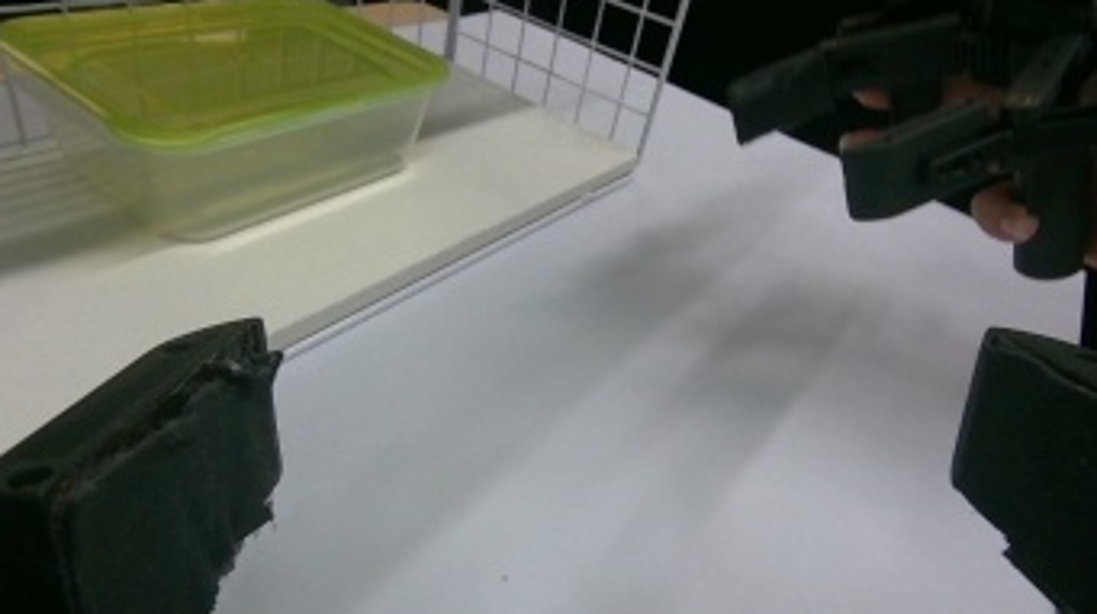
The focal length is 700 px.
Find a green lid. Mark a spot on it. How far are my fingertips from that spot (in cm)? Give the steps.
Where the fingertips would meet: pixel (609, 371), depth ≈ 11.4 cm
Green lid: pixel (213, 62), depth ≈ 32.0 cm
Ahead = object depth - fingertip depth = 32.0 - 11.4 = 20.6 cm
Right of the fingertips ≈ -16.5 cm
Down from the fingertips ≈ -12.9 cm
Straight-line distance = √(ahead² + right² + down²) = √(20.6² + (-16.5)² + (-12.9)²) = 29.4 cm
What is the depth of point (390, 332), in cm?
26.9
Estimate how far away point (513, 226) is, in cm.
33.3
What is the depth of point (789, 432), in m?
0.272
